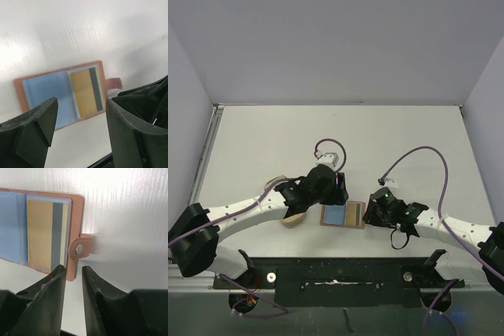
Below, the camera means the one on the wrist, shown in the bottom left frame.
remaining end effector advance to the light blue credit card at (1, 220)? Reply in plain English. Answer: Approximately 6.5 cm.
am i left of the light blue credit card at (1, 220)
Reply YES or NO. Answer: NO
